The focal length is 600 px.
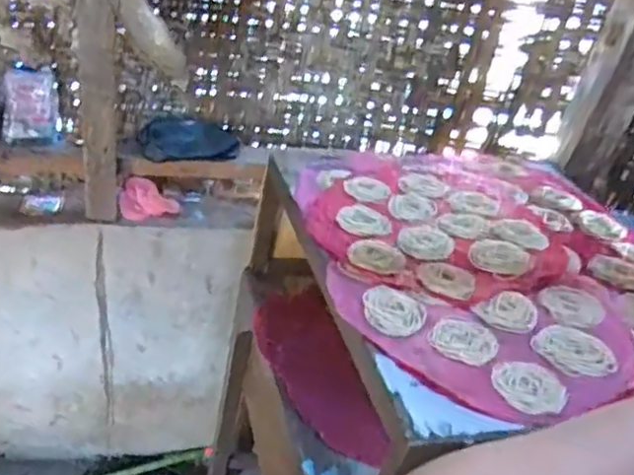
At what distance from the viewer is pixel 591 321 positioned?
78.0 centimetres

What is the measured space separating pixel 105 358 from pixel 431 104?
927 mm

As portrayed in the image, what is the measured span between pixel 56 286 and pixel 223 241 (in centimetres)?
37.4

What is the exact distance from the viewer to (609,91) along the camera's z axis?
1.322m

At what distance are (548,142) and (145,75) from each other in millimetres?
896

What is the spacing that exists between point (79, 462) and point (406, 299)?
45.99 inches

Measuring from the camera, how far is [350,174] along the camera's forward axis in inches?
39.06

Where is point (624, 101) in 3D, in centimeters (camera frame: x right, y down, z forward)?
(57.9, -25.7, 133.9)

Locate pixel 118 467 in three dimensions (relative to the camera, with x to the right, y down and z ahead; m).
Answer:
(-0.547, 0.638, 1.528)

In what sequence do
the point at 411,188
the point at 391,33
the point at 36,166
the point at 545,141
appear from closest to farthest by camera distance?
the point at 411,188, the point at 36,166, the point at 391,33, the point at 545,141

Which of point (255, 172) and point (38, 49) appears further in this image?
point (255, 172)

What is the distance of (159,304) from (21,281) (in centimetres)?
30.4

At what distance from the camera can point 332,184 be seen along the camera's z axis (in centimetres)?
95.5

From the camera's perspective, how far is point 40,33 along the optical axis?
1052 mm

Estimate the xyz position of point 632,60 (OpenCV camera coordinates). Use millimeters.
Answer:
(567, -321, 1289)

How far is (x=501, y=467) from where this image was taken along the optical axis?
0.323 metres

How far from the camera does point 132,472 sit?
60.20 inches

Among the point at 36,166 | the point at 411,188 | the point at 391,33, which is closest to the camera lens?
the point at 411,188

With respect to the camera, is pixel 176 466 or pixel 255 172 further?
pixel 176 466

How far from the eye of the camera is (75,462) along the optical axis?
147.5cm

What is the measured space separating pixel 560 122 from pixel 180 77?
82.5 cm

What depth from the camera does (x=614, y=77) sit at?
1.304 metres

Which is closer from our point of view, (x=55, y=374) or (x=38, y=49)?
(x=38, y=49)
